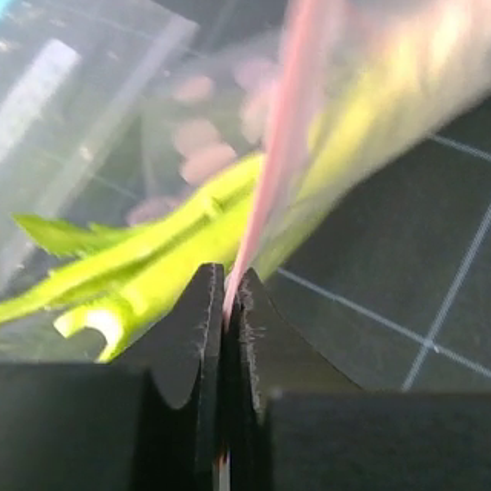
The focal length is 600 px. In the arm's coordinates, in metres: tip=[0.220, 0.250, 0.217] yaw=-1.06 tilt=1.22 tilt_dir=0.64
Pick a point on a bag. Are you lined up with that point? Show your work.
Bag: at (62, 151)
Going straight down, the gripper lands at: (355, 355)
Gap right in the image ≈ -0.197 m
Gap up in the image ≈ 0.146 m
Image right, in the arm's axes = (cos(yaw), sin(yaw)) = (cos(-1.06), sin(-1.06)) = (0.489, -0.872)
Image up, in the arm's axes = (-sin(yaw), cos(yaw)) = (0.872, 0.489)
Move = gap right * image right + gap up * image up = -0.197 * (0.489, -0.872) + 0.146 * (0.872, 0.489) = (0.031, 0.243) m
Goal = tip + move = (0.220, 0.250) + (0.031, 0.243) = (0.251, 0.493) m
Distance to move = sqrt(0.031^2 + 0.243^2) = 0.245 m
Lined up (within 0.02 m)? 0.245 >= 0.02, so no
